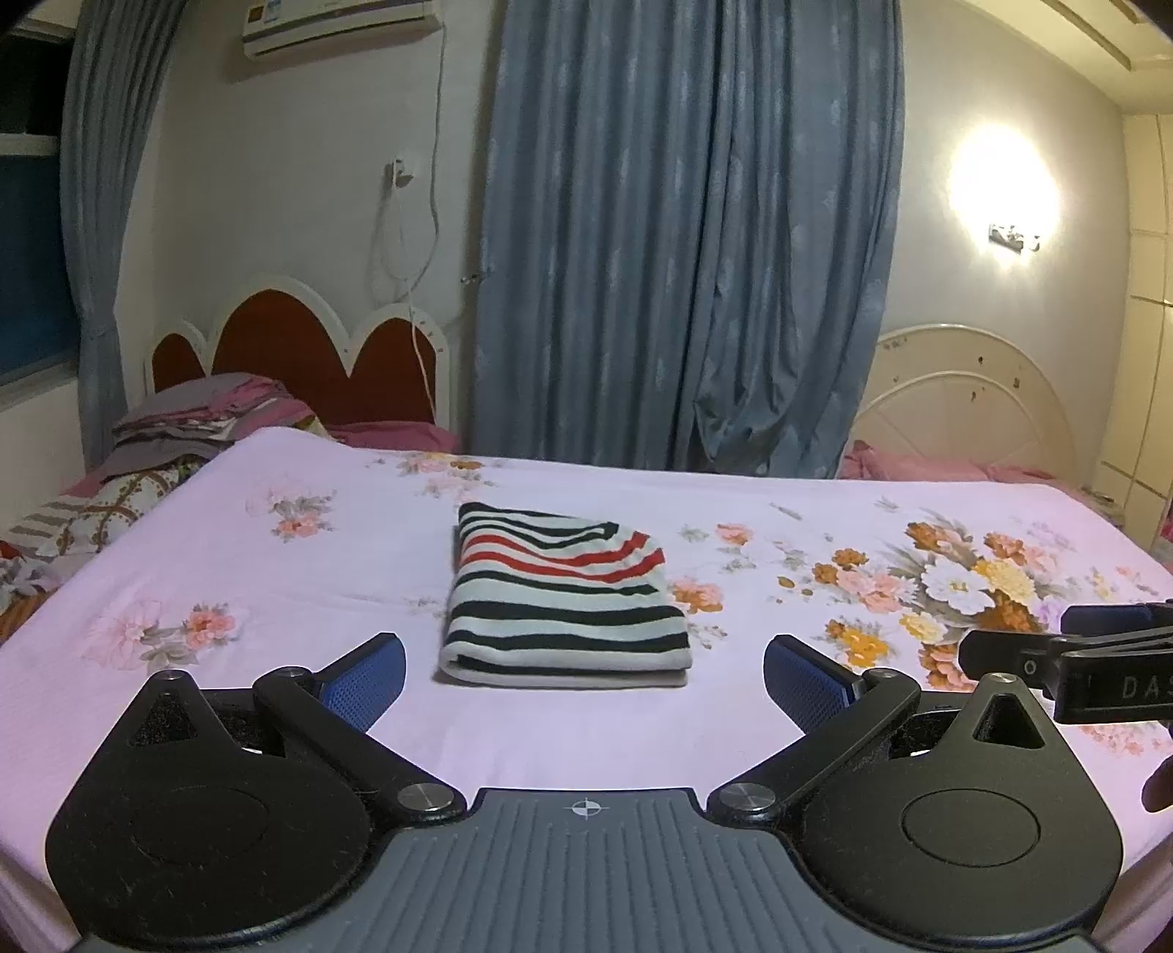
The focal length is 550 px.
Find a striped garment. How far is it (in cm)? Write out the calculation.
Pixel: (561, 607)
Edge pixels: (450, 590), (685, 621)
Span in pixels = √((685 − 450)² + (621 − 590)²) = 237 px
Physical span ≈ 21.9 cm
Distance = focal length × physical span / span in pixels = 550 × 21.9 / 237 = 50.8 cm
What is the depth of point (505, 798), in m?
0.06
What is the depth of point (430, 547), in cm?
65.2
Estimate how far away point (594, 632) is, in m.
0.48
